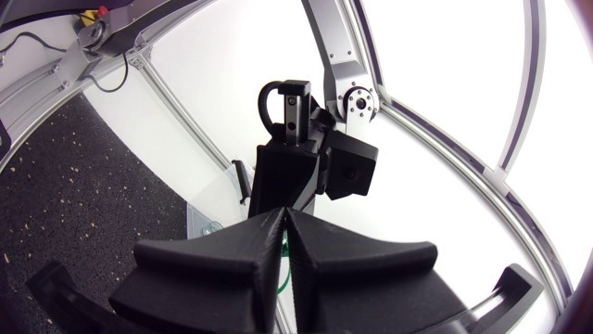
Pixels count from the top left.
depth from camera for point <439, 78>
About 515 millimetres.
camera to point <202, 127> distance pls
About 773 millimetres.
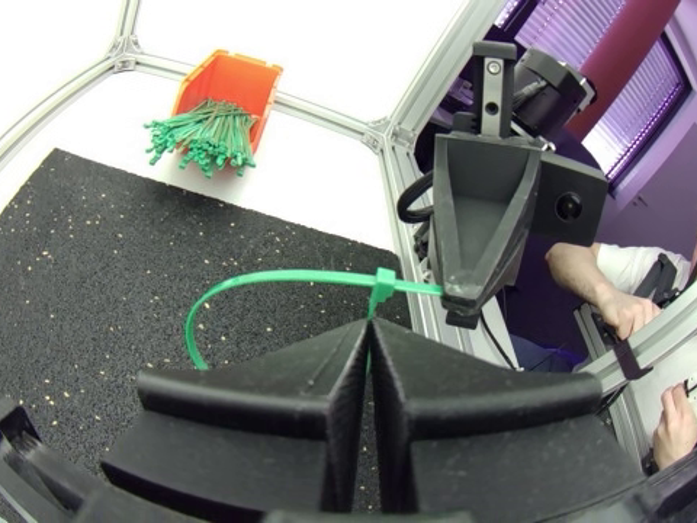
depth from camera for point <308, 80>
About 672 millimetres.
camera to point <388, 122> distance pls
About 731 millimetres.
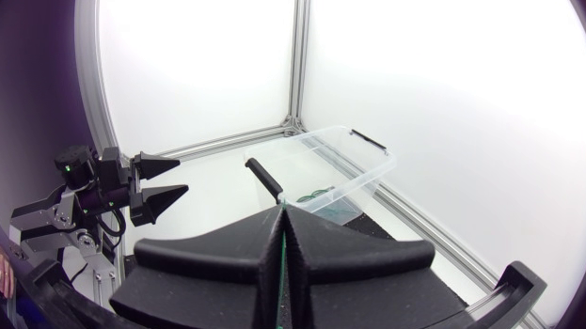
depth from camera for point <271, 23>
About 630 millimetres.
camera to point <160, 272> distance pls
About 38 millimetres.
